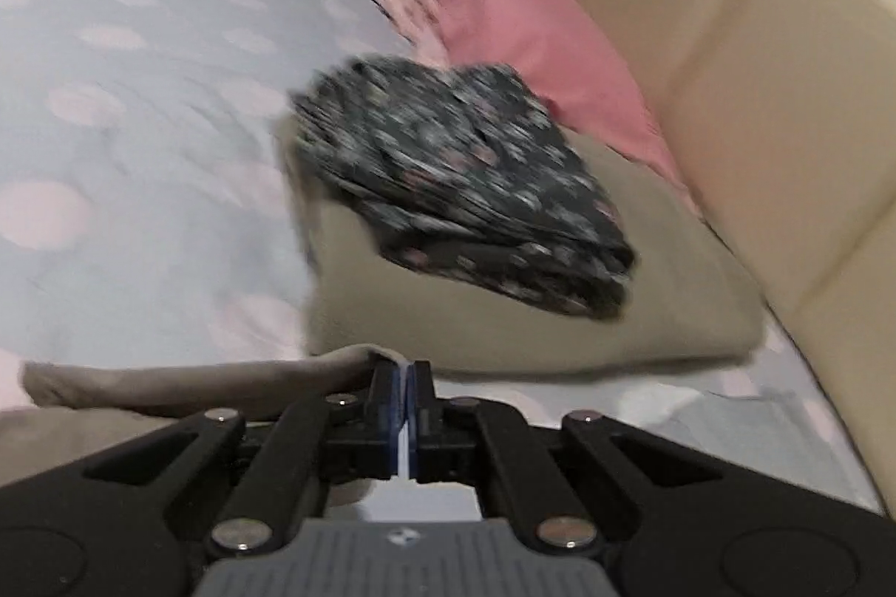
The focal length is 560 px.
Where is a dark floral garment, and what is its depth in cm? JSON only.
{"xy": [495, 196], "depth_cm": 38.5}
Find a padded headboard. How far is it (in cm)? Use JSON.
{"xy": [836, 132], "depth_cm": 62.7}
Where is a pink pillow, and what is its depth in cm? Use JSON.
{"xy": [503, 9], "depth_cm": 75.1}
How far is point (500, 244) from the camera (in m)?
0.39
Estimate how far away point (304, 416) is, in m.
0.09
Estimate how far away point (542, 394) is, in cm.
40.0
